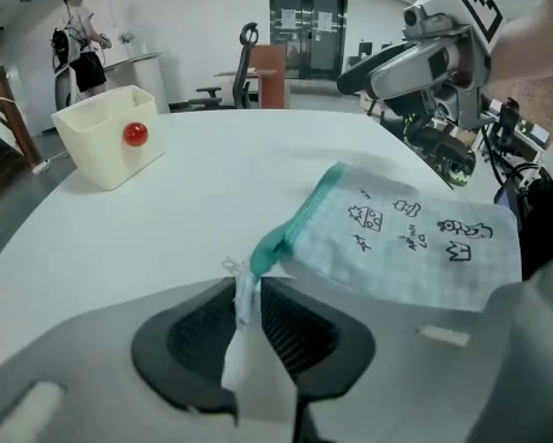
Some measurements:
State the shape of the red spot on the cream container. The red spot is round.
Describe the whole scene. A gripper with black jaws holds the corner of a pale checked cloth with a teal edge and cartoon-like drawings over a white table. A cream container with a red ball-like spot on its side sits on the table, and another robotic arm or gripper reaches in from the upper right. Behind the table are an office chair, a person in dark shorts and dark double doors.
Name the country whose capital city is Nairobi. Nairobi is the capital of Kenya.
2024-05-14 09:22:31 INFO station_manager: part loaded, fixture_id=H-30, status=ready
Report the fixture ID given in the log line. H-30
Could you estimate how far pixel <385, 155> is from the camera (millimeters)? The depth is 260 mm.
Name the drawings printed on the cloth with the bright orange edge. The edge is teal; the drawings include a crown.
